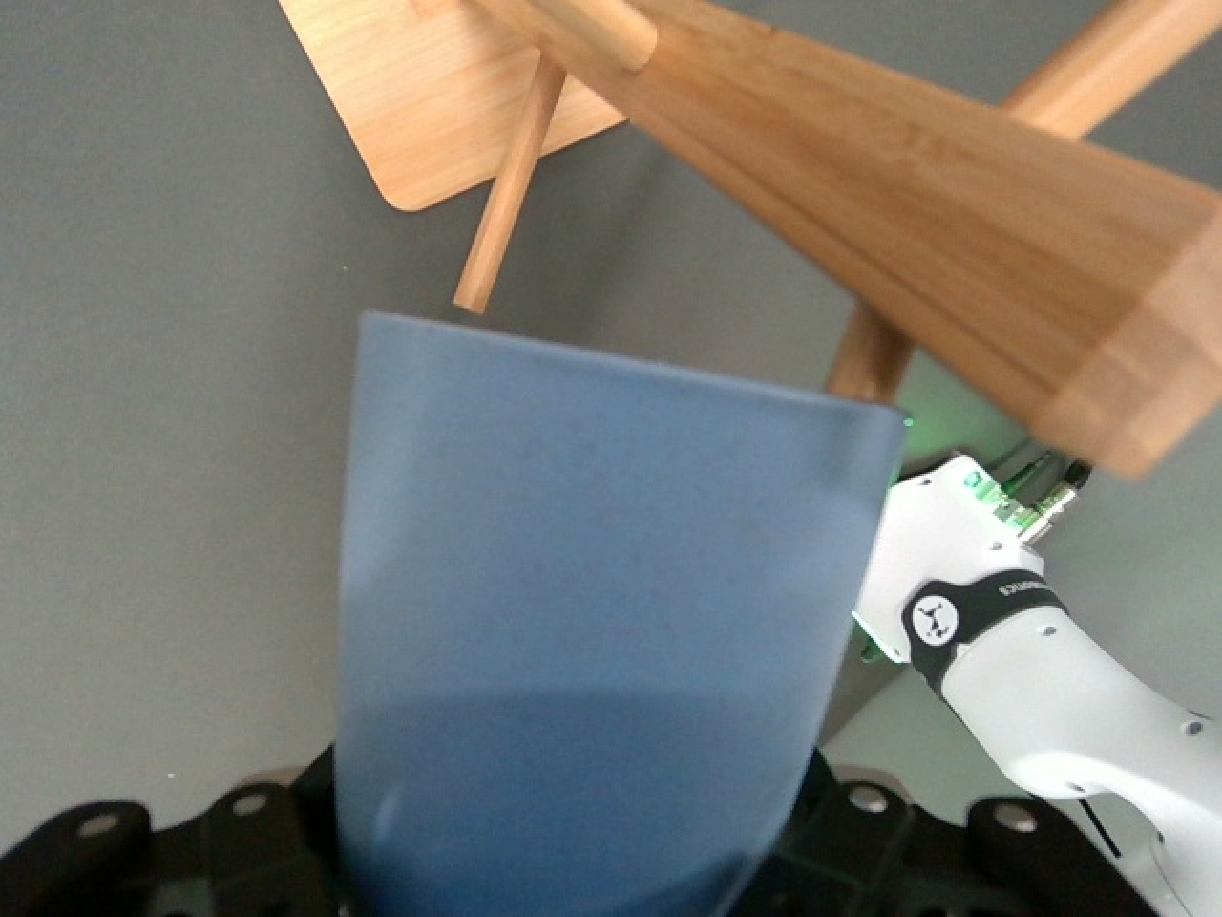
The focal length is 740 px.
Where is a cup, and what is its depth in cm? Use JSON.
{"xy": [590, 629], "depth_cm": 8.4}
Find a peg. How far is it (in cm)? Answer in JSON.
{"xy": [506, 209], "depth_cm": 22.4}
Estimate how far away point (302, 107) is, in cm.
32.1
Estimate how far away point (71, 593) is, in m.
0.430
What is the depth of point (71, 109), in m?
0.296
